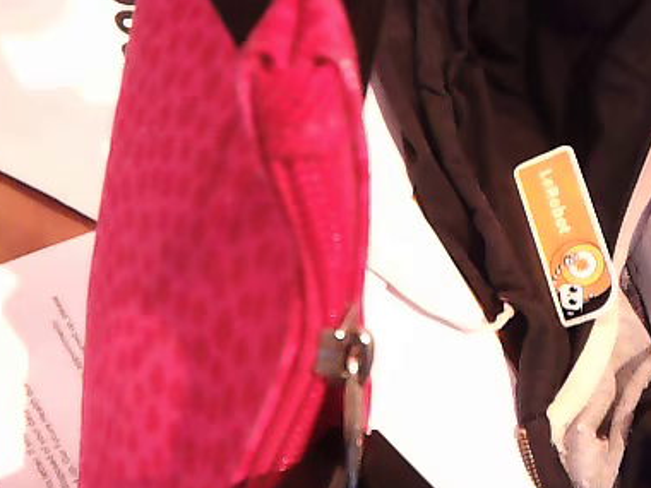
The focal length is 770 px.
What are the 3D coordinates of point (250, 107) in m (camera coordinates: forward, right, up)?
(0.088, -0.008, 0.015)

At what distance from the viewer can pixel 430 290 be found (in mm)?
401

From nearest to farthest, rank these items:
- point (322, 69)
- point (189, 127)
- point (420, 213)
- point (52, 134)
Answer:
1. point (322, 69)
2. point (189, 127)
3. point (52, 134)
4. point (420, 213)

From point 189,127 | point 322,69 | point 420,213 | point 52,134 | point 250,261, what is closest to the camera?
point 322,69

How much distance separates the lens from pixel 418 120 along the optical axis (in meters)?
0.431

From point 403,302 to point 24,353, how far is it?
7.14 inches

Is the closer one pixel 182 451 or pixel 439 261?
pixel 182 451

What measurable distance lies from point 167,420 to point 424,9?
361 mm

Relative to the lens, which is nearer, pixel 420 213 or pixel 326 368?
pixel 326 368

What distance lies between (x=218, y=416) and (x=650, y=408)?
0.348 meters

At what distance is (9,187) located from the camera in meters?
0.328

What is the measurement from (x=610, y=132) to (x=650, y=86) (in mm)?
31

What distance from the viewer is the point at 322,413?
0.359ft

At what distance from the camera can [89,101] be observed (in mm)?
360

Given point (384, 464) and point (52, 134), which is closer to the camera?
point (384, 464)

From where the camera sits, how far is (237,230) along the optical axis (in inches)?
4.65

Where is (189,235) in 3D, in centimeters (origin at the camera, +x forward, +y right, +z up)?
(13.4, -2.3, 0.1)

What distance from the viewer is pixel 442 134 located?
425 mm

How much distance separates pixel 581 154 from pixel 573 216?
0.124ft

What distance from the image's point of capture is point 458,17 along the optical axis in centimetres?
45.0

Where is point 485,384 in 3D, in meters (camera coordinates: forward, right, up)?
(0.397, 0.083, -0.073)

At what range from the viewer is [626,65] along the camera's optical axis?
43.4cm

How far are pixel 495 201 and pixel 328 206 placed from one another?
13.97 inches
